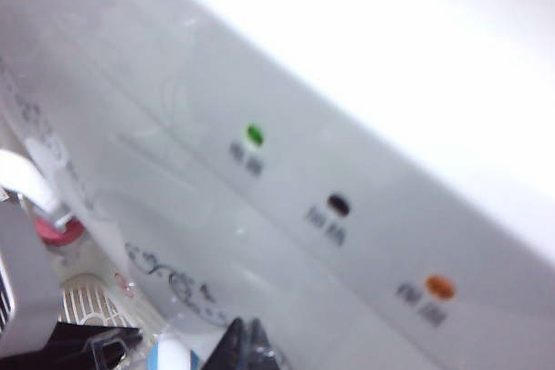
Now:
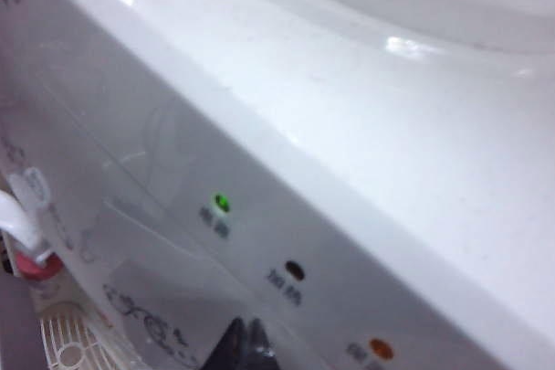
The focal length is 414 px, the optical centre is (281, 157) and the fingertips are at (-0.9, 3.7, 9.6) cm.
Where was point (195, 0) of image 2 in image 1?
out of view
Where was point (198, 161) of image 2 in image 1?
[228, 88]
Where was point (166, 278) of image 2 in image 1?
[191, 229]
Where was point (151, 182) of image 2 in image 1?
[176, 123]
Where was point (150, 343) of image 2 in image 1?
[175, 302]
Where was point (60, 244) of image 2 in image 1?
[80, 205]
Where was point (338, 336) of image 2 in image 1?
[386, 279]
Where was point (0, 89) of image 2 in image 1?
[13, 41]
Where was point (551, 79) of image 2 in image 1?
out of view
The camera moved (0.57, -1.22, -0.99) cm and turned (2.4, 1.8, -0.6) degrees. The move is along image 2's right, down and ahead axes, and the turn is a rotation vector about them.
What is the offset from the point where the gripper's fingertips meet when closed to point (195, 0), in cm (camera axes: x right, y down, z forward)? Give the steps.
Same point in image 1: out of view, so can't triangulate
Estimated depth ~ 11.7 cm
Right of the camera = (x - centre x) * depth / focal length = (195 - 281) * 11.7 / 414 = -2.4 cm
Down from the camera = (y - centre y) * depth / focal length = (0 - 157) * 11.7 / 414 = -4.4 cm
Offset = (right, down, depth) - fingertips = (-2.4, -4.4, 11.7) - (-0.9, 3.7, 9.6) = (-1.5, -8.1, 2.1) cm
Would closing now pinch that exact spot? no
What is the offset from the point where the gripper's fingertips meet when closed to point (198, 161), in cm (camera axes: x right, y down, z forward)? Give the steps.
Same point in image 1: (228, 88)
Lens distortion: small
Corrected for the turn = (228, 88) rotated by (-2.4, -1.8, 0.6) degrees = (216, 105)
Shift in y = 105 - 161 = -56 px
Pixels from centre = 105 - 157 = -52 px
Depth = (focal length * move down - pixels from centre * move ahead) / shift = (414 * (-1.22) - (-52) * (-0.99)) / (-56) = (-505.08 - 51.48) / (-56) = -556.56 / (-56) = 9.9 cm
Right of the camera = (x - centre x) * depth / focal length = (198 - 281) * 9.9 / 414 = -2.0 cm
Down from the camera = (y - centre y) * depth / focal length = (161 - 157) * 9.9 / 414 = 0.1 cm
Offset = (right, down, depth) - fingertips = (-2.0, 0.1, 9.9) - (-0.9, 3.7, 9.6) = (-1.1, -3.6, 0.3) cm
Would closing now pinch that exact spot? no
